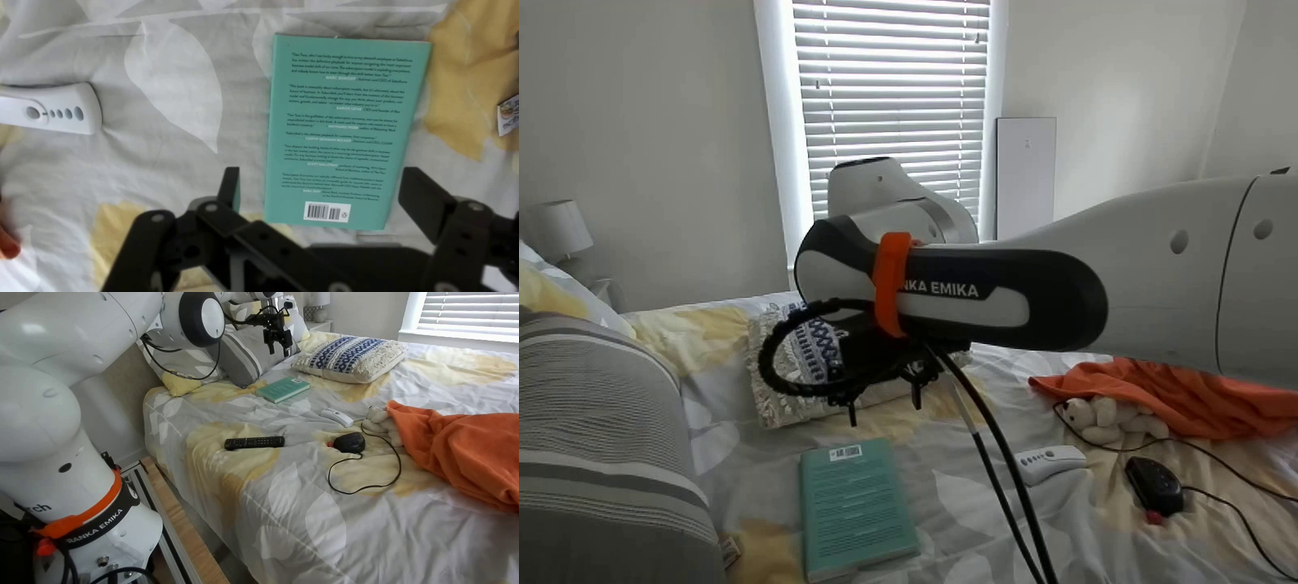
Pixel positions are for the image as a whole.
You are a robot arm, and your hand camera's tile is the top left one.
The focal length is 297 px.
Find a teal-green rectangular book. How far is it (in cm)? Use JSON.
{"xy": [340, 134], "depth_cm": 35.2}
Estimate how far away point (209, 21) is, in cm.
32.0
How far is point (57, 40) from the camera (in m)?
0.331
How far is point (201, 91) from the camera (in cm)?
34.9
